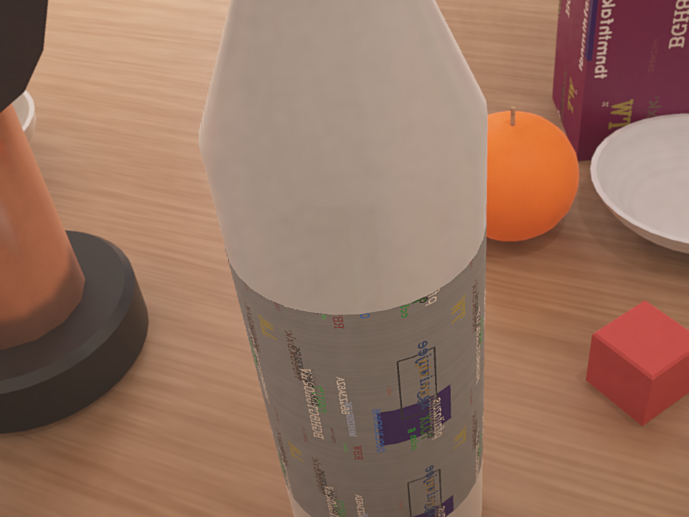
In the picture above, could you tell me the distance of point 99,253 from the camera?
1.412ft

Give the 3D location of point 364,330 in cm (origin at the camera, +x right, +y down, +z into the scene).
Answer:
(0.5, 1.9, 22.2)

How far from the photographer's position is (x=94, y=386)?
15.48 inches

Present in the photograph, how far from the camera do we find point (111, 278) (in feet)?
1.361

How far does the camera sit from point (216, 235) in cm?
48.8

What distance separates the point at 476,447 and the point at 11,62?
0.726 ft

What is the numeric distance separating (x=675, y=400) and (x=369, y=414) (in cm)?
18.2

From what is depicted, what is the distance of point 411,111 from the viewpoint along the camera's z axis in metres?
0.192

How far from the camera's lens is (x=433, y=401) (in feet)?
0.820

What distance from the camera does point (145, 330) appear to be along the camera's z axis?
16.71 inches

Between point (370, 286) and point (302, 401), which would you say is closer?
point (370, 286)

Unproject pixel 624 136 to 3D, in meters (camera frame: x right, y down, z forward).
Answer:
(0.158, -0.069, 0.477)

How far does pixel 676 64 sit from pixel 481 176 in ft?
0.975

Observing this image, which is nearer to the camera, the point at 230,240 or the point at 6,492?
the point at 230,240

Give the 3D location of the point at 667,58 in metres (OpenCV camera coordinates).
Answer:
(0.176, -0.109, 0.460)

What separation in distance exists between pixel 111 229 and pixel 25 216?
0.143 meters

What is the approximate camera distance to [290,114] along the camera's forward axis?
0.622 ft

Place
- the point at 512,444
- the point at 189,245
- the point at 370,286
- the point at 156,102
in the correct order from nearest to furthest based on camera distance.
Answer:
the point at 370,286
the point at 512,444
the point at 189,245
the point at 156,102

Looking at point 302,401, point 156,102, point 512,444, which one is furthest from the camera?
point 156,102

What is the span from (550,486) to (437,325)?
5.85 inches

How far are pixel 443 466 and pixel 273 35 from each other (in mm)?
154

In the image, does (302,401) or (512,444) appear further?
(512,444)

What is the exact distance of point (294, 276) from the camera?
0.213 meters
